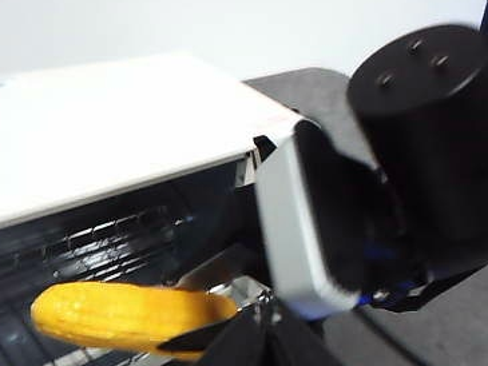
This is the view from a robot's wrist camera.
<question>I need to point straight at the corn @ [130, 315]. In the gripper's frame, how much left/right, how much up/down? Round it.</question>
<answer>6 cm left / 8 cm down</answer>
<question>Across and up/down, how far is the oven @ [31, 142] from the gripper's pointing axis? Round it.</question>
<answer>16 cm left / 4 cm down</answer>
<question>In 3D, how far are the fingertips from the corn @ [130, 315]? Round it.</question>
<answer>~17 cm</answer>
